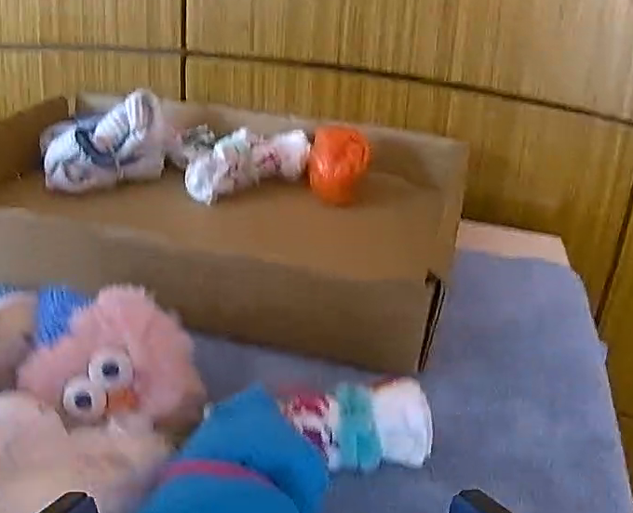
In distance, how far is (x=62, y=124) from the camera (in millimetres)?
485

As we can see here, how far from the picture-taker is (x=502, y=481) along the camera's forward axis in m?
0.24

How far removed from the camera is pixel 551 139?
0.45 metres

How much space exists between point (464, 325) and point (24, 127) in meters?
0.34

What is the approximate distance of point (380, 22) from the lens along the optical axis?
0.45 metres

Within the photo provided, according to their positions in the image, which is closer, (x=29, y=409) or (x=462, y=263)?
(x=29, y=409)

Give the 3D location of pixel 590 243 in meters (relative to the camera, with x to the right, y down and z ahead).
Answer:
(0.196, -0.013, 0.473)

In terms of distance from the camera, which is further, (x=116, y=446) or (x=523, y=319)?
(x=523, y=319)

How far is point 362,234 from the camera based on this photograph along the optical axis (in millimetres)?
408

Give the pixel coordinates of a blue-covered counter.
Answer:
[512,360]

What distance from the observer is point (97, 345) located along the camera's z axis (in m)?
0.23

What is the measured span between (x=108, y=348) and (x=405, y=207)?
0.863 feet

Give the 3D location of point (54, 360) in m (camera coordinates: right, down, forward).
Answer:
(-0.091, 0.035, 0.229)

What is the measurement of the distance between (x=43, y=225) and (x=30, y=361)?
0.305ft

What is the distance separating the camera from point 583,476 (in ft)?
0.79

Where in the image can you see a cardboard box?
(184, 258)

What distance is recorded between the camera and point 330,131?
441 mm

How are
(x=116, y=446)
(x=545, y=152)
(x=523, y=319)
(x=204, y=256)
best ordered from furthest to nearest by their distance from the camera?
(x=545, y=152)
(x=523, y=319)
(x=204, y=256)
(x=116, y=446)

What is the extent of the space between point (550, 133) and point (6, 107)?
0.44 meters
